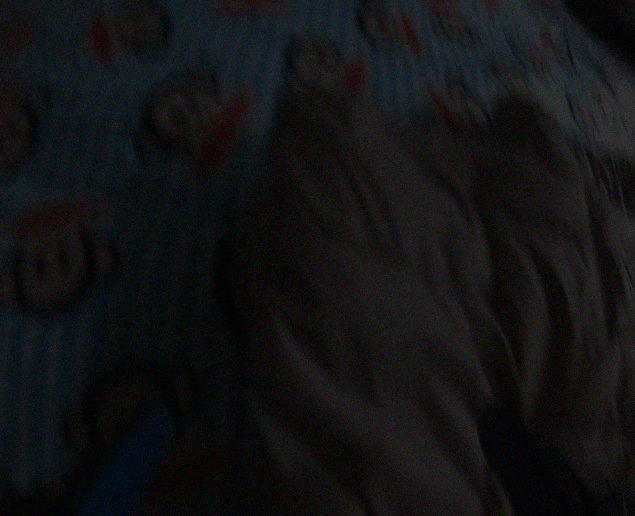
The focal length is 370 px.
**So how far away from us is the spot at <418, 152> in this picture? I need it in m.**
The distance from the camera to the spot at <418, 152> is 0.196 meters.

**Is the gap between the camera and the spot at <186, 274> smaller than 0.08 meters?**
No.

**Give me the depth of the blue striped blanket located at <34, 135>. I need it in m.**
The blue striped blanket located at <34, 135> sits 0.189 meters from the camera.

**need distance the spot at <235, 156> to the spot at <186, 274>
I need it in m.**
The real-world distance between the spot at <235, 156> and the spot at <186, 274> is approximately 0.083 meters.

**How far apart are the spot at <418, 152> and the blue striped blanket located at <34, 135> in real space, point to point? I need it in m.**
A straight line from the spot at <418, 152> to the blue striped blanket located at <34, 135> would be 0.243 meters long.

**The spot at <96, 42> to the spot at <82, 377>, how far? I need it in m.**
The spot at <82, 377> lies at a distance from the spot at <96, 42> of about 0.243 meters.

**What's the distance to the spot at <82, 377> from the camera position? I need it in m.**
The distance from the camera to the spot at <82, 377> is 0.158 meters.

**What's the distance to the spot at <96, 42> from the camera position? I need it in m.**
From the viewpoint of this photo, the spot at <96, 42> is 0.220 meters away.

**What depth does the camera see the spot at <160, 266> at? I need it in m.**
Along the camera's viewing axis, the spot at <160, 266> is 0.191 meters out.

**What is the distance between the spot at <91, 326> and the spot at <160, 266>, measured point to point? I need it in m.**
The direct distance between the spot at <91, 326> and the spot at <160, 266> works out to 0.050 meters.

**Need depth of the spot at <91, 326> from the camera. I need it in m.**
The scene depth at the spot at <91, 326> is 0.167 meters.

